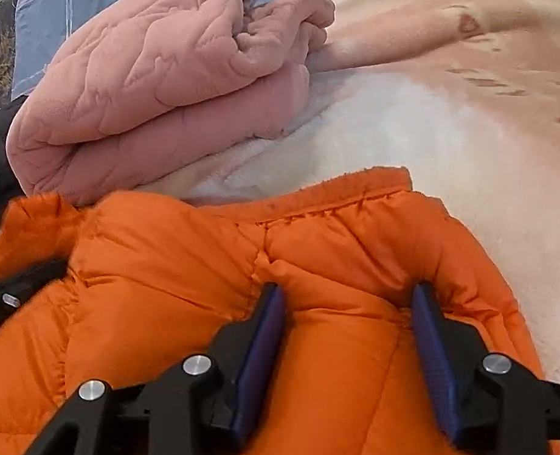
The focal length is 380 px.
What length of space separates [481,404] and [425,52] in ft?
1.27

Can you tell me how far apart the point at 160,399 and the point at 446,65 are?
1.195ft

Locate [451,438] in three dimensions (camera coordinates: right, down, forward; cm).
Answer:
(3.3, 4.6, 6.3)

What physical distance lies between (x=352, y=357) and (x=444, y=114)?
0.16m

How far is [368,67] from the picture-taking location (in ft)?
1.06

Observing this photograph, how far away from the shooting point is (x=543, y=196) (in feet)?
0.41

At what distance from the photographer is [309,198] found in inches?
5.02

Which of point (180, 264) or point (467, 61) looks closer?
point (180, 264)

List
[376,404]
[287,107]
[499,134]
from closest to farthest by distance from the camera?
[376,404]
[499,134]
[287,107]

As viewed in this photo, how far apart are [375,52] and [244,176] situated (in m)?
0.26

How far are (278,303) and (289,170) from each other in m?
0.10

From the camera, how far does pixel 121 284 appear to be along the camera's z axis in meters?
0.11

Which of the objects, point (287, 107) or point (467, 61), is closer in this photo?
point (287, 107)

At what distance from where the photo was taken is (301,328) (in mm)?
113

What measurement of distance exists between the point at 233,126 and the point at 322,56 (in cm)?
22.5

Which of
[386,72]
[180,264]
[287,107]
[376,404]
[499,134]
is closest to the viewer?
[376,404]

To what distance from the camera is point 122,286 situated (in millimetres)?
112

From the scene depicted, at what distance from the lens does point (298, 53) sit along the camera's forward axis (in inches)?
8.81

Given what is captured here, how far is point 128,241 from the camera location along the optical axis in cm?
12.2

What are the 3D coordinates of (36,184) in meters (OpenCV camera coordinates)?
(-0.185, -0.026, 0.230)

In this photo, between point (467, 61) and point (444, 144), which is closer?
point (444, 144)

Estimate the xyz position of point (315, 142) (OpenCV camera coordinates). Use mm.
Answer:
(20, -49, 207)

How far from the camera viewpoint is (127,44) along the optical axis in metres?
0.18
